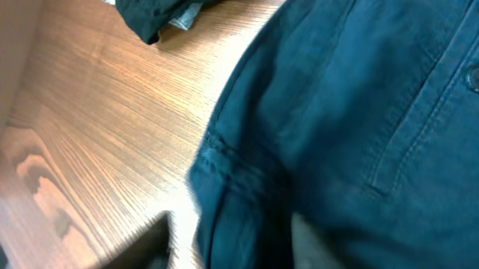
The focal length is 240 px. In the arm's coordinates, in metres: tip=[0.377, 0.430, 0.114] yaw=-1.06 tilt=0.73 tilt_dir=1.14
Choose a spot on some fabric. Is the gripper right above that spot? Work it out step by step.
Fabric: at (340, 143)
Spot straight below the gripper: (303, 194)
Gap right in the image: about 0.030 m
Gap up in the image: about 0.041 m
Image right, in the arm's axes = (cos(yaw), sin(yaw)) = (cos(-1.06), sin(-1.06)) = (0.489, -0.872)
Image up, in the arm's axes = (-sin(yaw), cos(yaw)) = (0.872, 0.489)
Move = gap right * image right + gap up * image up = 0.030 * (0.489, -0.872) + 0.041 * (0.872, 0.489) = (0.050, -0.006) m
New position = tip + move = (0.377, 0.430) + (0.050, -0.006) = (0.427, 0.424) m
Length of the move = sqrt(0.050^2 + (-0.006)^2) = 0.050 m
Lined up (within 0.02 m)? 0.050 >= 0.02, so no
